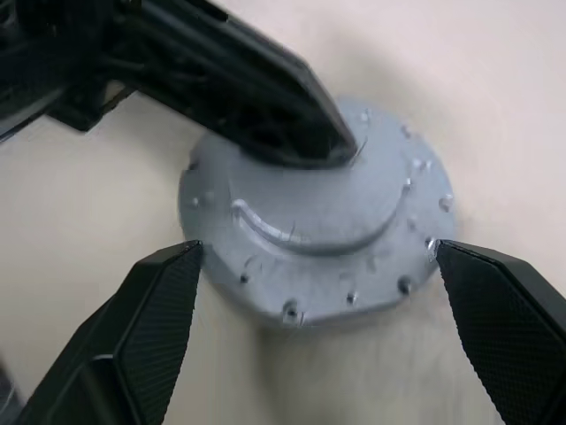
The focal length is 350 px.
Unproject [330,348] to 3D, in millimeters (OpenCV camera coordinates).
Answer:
(18, 45, 118)

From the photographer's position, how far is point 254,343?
4.64 inches

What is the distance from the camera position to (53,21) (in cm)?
7.6

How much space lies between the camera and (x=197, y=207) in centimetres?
11.2

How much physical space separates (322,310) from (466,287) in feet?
0.121

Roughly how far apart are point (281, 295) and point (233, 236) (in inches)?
0.90

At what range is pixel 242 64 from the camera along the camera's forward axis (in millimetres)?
86

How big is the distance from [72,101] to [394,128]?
10.4cm

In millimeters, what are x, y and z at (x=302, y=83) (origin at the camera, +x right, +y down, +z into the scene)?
(6, -34, 90)

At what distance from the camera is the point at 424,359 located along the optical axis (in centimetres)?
11.7

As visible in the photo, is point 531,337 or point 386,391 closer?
point 531,337

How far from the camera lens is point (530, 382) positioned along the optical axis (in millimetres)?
62

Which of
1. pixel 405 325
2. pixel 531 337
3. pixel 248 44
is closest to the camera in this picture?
pixel 531 337

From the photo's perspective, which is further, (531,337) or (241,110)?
(241,110)

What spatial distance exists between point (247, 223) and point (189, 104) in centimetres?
3.8

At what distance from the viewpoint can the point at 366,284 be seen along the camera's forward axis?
101 millimetres

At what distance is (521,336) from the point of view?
65 millimetres

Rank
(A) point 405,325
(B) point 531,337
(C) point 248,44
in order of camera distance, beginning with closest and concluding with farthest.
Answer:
(B) point 531,337, (C) point 248,44, (A) point 405,325

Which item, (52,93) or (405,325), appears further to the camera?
(405,325)

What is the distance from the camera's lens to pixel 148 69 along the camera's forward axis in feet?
0.291

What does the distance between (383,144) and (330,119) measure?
0.034 m

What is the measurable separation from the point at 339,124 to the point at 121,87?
62 mm

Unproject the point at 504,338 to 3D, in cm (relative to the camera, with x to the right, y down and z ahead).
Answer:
(4.5, 2.5, 6.9)
